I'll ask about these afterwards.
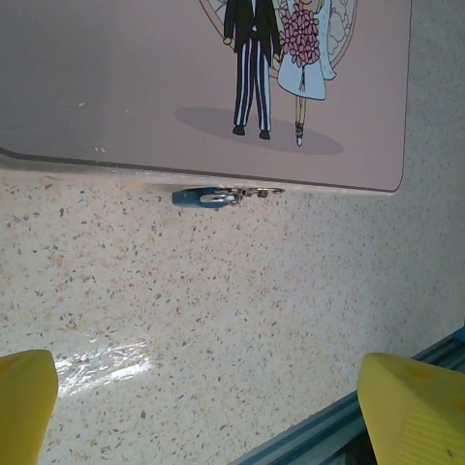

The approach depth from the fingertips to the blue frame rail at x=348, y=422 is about 19.2 cm.
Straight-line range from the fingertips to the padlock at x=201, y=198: 11.3 cm.
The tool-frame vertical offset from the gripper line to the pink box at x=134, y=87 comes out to 6.0 cm up.
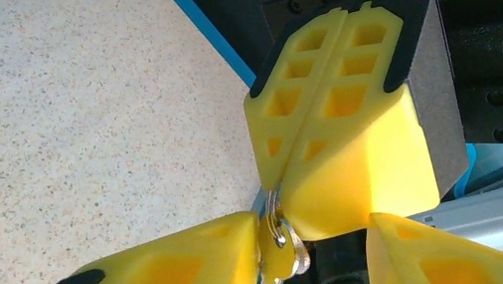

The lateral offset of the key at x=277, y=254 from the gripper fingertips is 0.8 cm left.
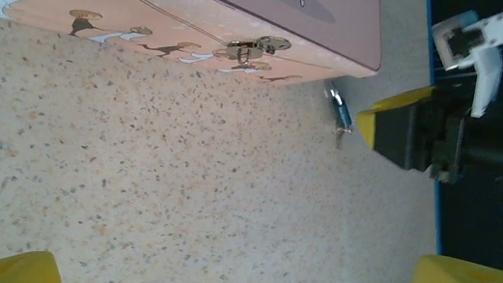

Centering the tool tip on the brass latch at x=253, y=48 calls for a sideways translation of 1.0 cm right.
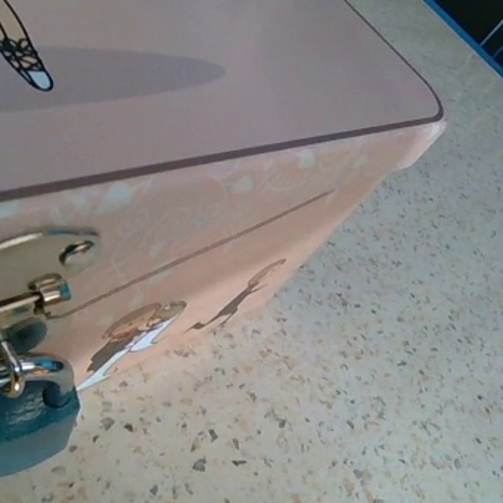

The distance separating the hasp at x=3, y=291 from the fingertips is 4.6 cm.
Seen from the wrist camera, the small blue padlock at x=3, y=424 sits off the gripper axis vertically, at 0.6 cm up.
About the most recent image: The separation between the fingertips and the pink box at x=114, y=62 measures 6.7 cm.
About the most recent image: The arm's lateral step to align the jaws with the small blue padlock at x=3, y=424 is 3.7 cm left.
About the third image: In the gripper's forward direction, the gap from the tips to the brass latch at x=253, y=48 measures 13.7 cm.
